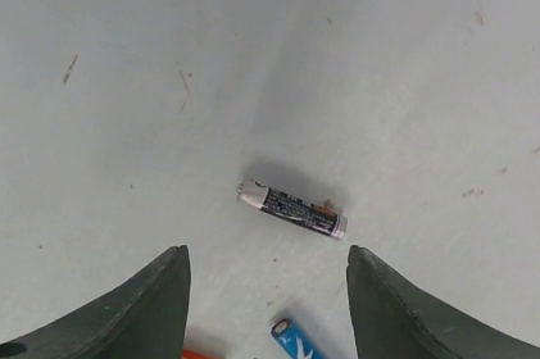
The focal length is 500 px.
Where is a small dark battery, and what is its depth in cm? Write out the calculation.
Location: (321, 219)
Edges: (237, 188), (346, 227)
Size in pixels = √((346 − 237)² + (227 − 188)²) = 116 px
Actual size ≈ 4.4 cm
Distance = focal length × actual size ÷ size in pixels = 500 × 4.4 ÷ 116 = 19.0 cm
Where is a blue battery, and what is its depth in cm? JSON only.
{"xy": [293, 339], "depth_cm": 20.2}
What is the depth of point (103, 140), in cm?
18.1
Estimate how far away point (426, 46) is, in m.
0.182
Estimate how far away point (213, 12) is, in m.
0.172
